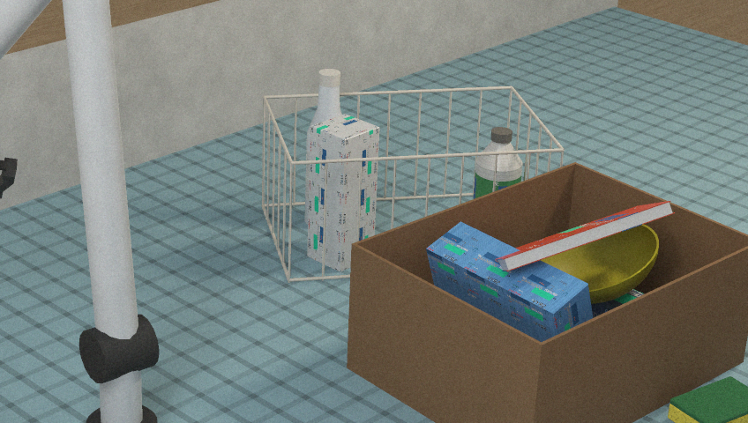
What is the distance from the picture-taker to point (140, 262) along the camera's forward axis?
2.100m

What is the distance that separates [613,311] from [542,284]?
0.357ft

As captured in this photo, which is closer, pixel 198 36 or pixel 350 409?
pixel 350 409

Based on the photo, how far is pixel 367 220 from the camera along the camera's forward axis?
2.103 metres

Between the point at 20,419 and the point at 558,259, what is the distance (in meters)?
0.692

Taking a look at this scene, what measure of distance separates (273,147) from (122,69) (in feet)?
1.074

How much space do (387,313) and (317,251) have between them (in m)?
0.354

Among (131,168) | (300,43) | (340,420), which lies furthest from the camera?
(300,43)

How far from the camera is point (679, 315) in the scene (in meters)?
1.772

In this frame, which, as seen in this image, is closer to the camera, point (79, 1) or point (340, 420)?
point (79, 1)

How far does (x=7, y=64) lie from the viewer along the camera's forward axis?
2155 millimetres

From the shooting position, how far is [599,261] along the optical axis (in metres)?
1.944

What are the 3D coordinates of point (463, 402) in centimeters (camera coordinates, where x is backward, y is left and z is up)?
(-172.0, -10.1, -21.5)

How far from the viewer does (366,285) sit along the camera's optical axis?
179.6 centimetres

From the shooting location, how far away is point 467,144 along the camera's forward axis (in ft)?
8.297

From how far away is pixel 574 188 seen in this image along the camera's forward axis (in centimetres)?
205.2

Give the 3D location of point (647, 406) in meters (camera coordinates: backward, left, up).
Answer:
(-1.796, -0.322, -0.229)
